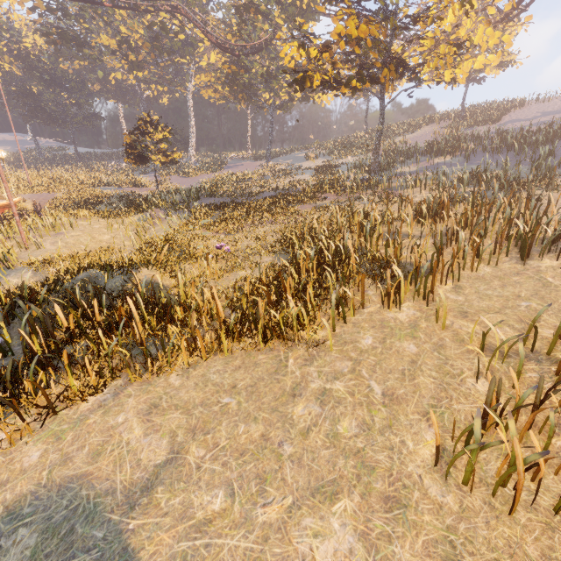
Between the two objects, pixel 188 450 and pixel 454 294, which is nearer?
pixel 188 450

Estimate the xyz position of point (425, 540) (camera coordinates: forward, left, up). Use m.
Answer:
(3.27, -1.69, -3.03)

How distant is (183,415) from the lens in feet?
17.2

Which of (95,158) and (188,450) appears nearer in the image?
(188,450)

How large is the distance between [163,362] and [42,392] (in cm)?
204

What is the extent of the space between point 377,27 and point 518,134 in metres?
15.8

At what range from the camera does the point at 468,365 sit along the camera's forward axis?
17.6 feet

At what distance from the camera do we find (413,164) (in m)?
24.1

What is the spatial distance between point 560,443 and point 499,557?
77.0 inches

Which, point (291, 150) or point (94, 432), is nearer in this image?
point (94, 432)

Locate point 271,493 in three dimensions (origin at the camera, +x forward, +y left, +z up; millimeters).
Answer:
(3898, 128, -2966)

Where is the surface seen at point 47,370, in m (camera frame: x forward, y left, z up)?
(6.35, 5.27, -2.03)

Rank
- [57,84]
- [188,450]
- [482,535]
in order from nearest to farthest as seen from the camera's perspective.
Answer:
[482,535] < [188,450] < [57,84]

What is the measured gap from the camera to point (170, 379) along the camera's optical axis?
6117 millimetres

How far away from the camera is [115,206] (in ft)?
84.0

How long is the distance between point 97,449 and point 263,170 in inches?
1467

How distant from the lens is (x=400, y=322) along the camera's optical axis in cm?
679

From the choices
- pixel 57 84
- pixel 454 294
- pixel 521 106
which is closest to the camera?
pixel 454 294

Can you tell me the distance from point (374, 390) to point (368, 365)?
2.09 feet

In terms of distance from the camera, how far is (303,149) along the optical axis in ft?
170

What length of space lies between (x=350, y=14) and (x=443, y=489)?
17093 mm

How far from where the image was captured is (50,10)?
39.9m

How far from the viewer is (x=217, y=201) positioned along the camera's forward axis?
22.9 metres
